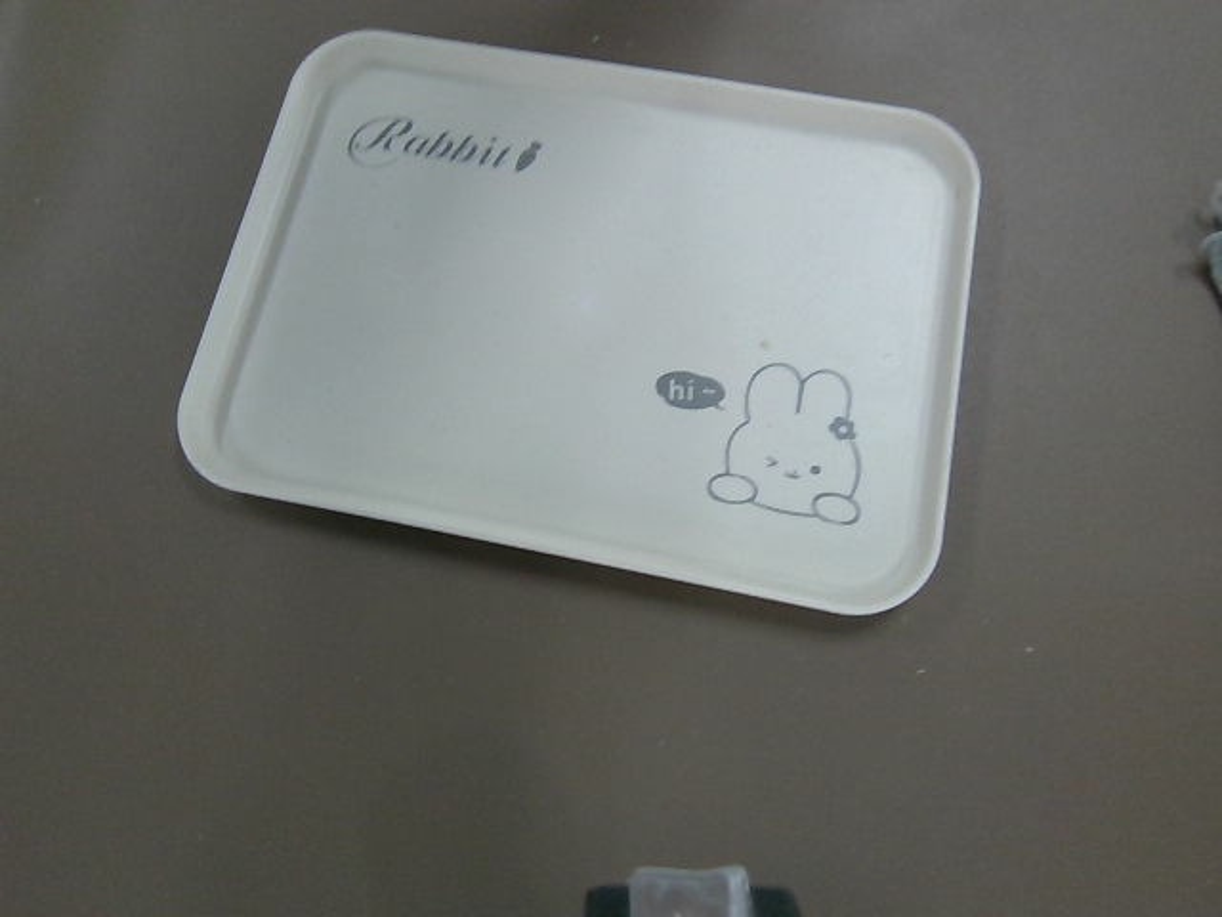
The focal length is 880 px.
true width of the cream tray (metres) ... 0.314
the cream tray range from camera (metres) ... 0.376
